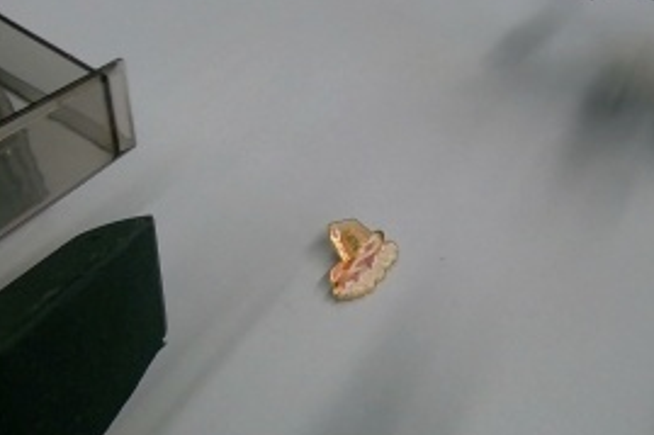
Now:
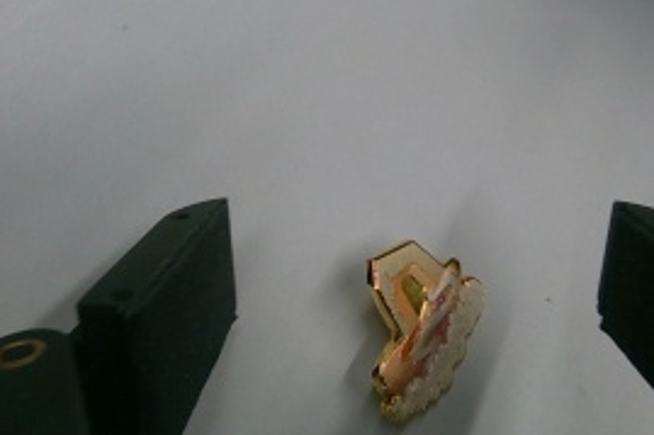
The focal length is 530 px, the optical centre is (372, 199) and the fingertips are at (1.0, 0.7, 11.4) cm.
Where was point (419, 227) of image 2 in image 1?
[359, 213]
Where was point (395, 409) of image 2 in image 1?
[337, 292]
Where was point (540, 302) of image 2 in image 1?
[437, 259]
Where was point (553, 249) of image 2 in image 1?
[449, 233]
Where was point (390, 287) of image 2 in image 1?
[338, 237]
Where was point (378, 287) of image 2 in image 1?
[332, 237]
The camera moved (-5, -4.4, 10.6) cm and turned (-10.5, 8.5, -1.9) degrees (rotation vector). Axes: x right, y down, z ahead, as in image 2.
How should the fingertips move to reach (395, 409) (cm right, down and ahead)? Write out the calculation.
Match in image 1: (337, 292)
Lens distortion: small
Corrected for the turn = (337, 292) rotated by (10.5, -8.5, 1.9) degrees = (256, 192)
Disparity in y = 192 - 409 = -217 px
Pixels from centre = 192 - 199 = -7 px
Depth = (focal length * move down - pixels from centre * move ahead) / disparity = (530 * (-4.4) - (-7) * 10.6) / (-217) = (-2332 - (-74.2)) / (-217) = -2257.8 / (-217) = 10.4 cm
Right of the camera = (x - centre x) * depth / focal length = (395 - 372) * 10.4 / 530 = 0.5 cm
Down from the camera = (y - centre y) * depth / focal length = (409 - 199) * 10.4 / 530 = 4.1 cm
Offset = (right, down, depth) - fingertips = (0.5, 4.1, 10.4) - (1.0, 0.7, 11.4) = (-0.5, 3.4, -1.0) cm
If I closed now, would that point be between the fingertips? no
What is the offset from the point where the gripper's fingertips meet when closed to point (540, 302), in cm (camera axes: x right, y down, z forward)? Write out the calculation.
Match in image 1: (437, 259)
Lens distortion: small
Corrected for the turn = (437, 259) rotated by (10.5, -8.5, 1.9) degrees = (357, 162)
Disparity in x = 357 - 540 = -183 px
Pixels from centre = 357 - 372 = -15 px
Depth = (focal length * move right - pixels from centre * move ahead) / disparity = (530 * (-5) - (-15) * 10.6) / (-183) = (-2650 - (-159)) / (-183) = -2491 / (-183) = 13.6 cm
Right of the camera = (x - centre x) * depth / focal length = (540 - 372) * 13.6 / 530 = 4.3 cm
Down from the camera = (y - centre y) * depth / focal length = (302 - 199) * 13.6 / 530 = 2.6 cm
Offset = (right, down, depth) - fingertips = (4.3, 2.6, 13.6) - (1.0, 0.7, 11.4) = (3.3, 1.9, 2.2) cm
If I closed now, would that point be between the fingertips? no
